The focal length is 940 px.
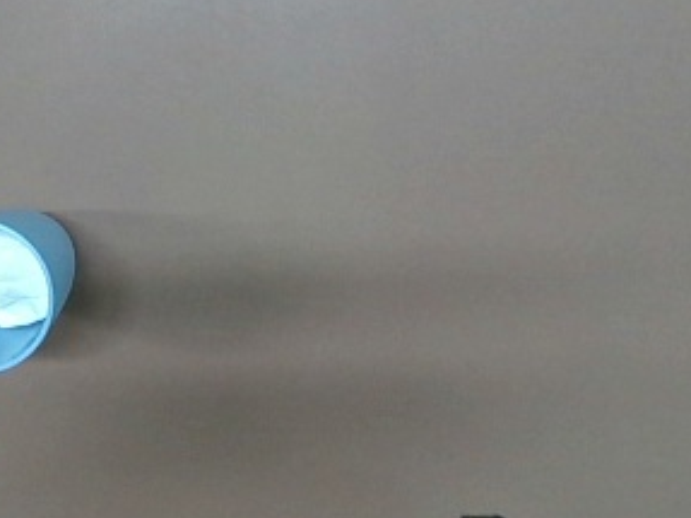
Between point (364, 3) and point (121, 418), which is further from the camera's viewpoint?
point (121, 418)

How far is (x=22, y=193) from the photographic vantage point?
53.6 centimetres

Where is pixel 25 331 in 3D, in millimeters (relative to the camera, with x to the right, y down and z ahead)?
(-177, 40, 502)

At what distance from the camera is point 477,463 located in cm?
58.9

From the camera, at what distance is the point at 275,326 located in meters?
0.563

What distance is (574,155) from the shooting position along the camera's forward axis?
55.4 cm

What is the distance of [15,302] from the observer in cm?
50.2

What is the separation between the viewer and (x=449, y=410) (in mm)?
581

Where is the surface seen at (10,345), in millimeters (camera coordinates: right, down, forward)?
(-180, 46, 489)

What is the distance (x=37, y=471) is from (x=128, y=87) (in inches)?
9.59

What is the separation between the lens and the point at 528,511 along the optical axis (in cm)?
59.8

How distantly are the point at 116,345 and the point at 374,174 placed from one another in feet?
0.608

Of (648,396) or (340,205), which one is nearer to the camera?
(340,205)

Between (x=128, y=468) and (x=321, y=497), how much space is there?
12.0 centimetres

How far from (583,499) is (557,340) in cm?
10.2

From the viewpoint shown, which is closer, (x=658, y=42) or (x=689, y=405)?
(x=658, y=42)

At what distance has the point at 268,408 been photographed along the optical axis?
1.880ft

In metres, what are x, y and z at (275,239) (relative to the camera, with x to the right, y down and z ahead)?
(-0.042, -0.012, 0.552)

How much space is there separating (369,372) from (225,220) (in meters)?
0.126

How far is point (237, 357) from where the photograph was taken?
1.854ft

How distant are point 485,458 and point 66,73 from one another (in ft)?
1.119
